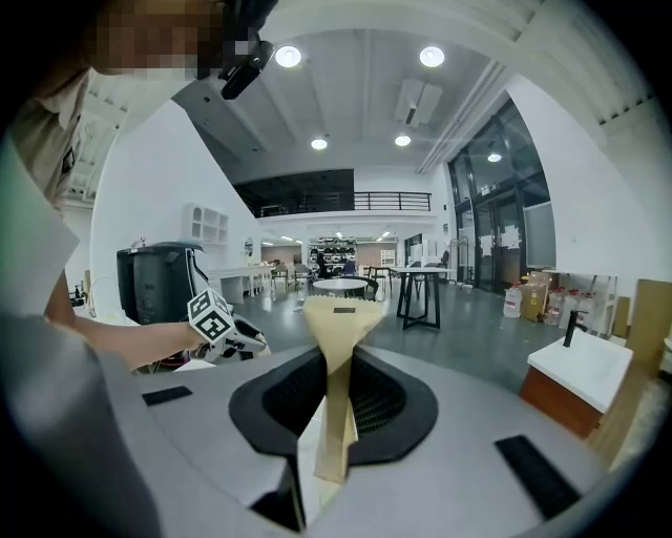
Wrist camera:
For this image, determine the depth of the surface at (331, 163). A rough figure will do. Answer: 4.5 m
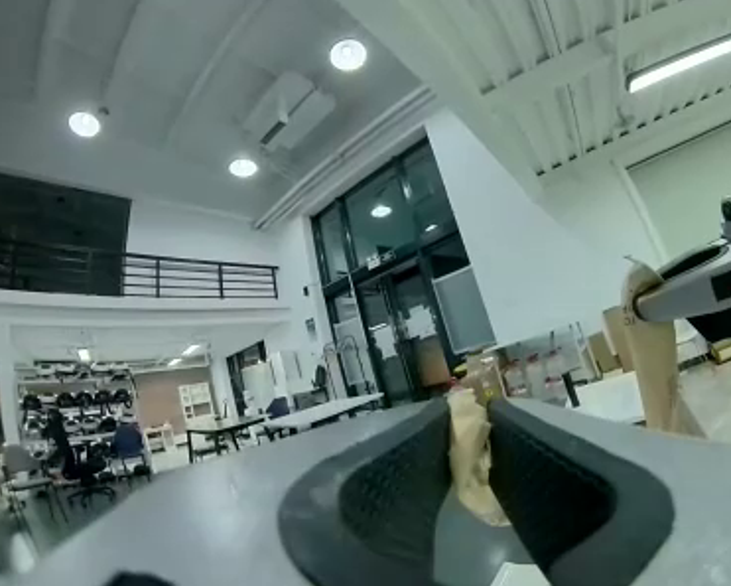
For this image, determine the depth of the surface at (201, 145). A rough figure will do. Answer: 4.4 m
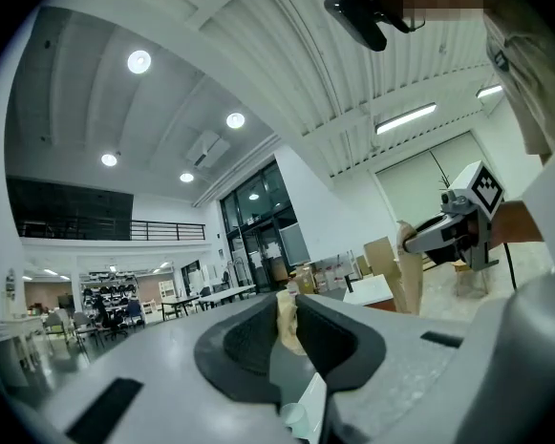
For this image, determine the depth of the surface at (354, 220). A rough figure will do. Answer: 3.0 m
